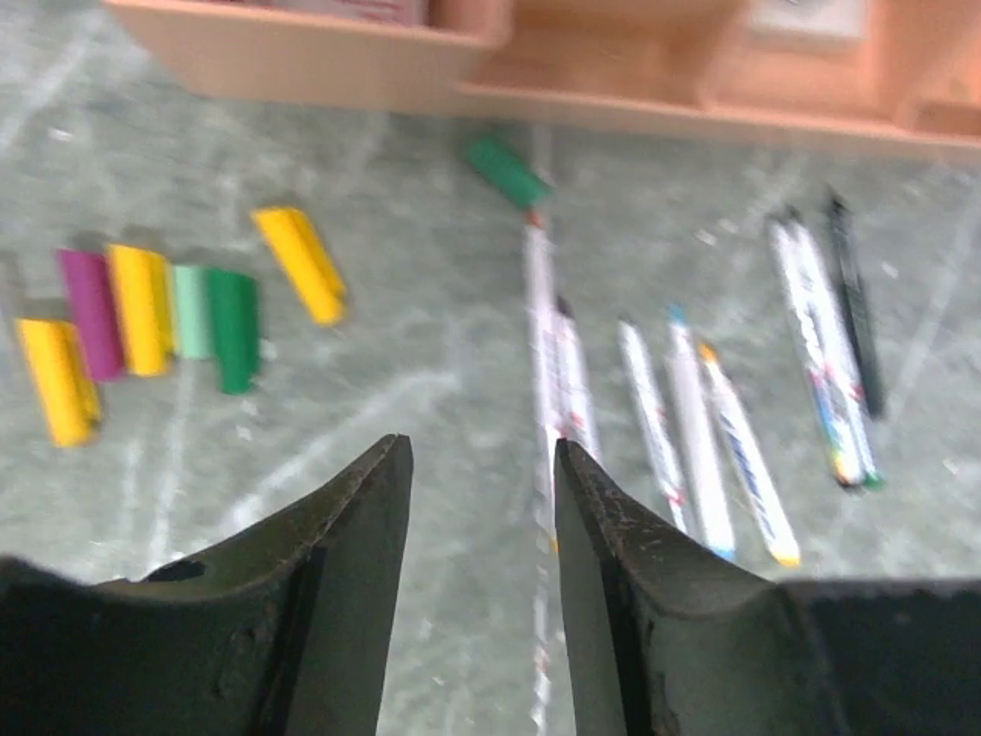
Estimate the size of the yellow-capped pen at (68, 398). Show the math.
Physical span ≈ 4.1 cm
Endpoints: (43, 319), (83, 442)
Span in the image = sqrt((83 - 43)^2 + (442 - 319)^2) = 129 px
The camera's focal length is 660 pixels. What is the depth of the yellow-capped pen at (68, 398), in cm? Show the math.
Distance from the camera = focal length * physical span / span in the image = 660 * 4.1 / 129 = 21.0 cm
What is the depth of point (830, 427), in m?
0.29
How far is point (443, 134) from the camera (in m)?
0.23
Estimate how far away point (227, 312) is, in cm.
21.5
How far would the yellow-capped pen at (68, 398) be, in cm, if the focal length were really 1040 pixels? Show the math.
Distance from the camera = focal length * physical span / span in the image = 1040 * 4.1 / 129 = 33.1 cm
